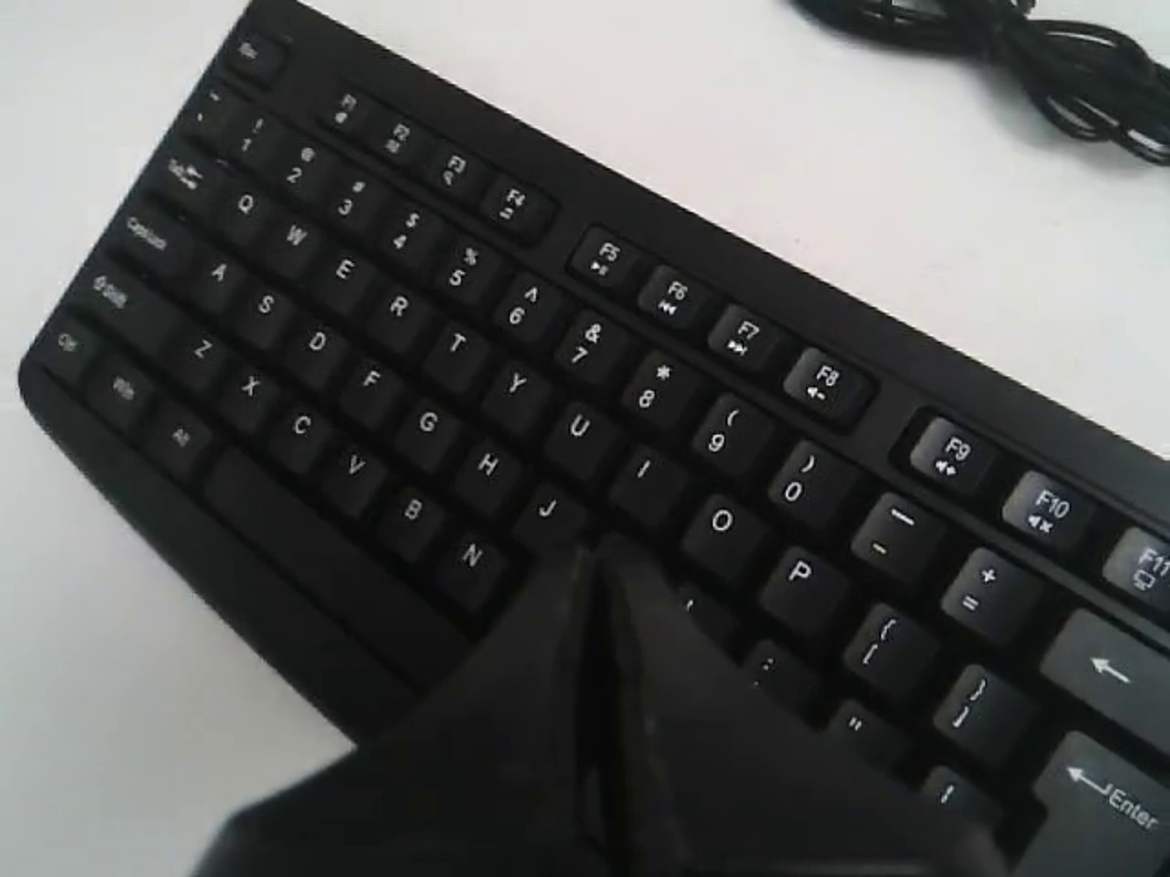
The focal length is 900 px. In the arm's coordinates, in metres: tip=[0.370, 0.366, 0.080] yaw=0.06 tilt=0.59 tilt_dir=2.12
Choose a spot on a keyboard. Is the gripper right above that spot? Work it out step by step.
Keyboard: at (379, 348)
Going straight down, the gripper lands at: (686, 616)
Error right in the picture ≈ -0.076 m
Error up in the picture ≈ 0.062 m
Picture right, in the arm's axes = (cos(yaw), sin(yaw)) = (cos(0.06), sin(0.06)) = (0.998, 0.060)
Picture up, in the arm's axes = (-sin(yaw), cos(yaw)) = (-0.060, 0.998)
Move = error right × picture right + error up × picture up = -0.076 × (0.998, 0.060) + 0.062 × (-0.060, 0.998) = (-0.080, 0.057) m
New position = tip + move = (0.370, 0.366) + (-0.080, 0.057) = (0.290, 0.423) m
Distance to move = √((-0.080)² + 0.057²) = 0.098 m
Lined up (within 0.02 m)? 0.098 ≥ 0.02, so no
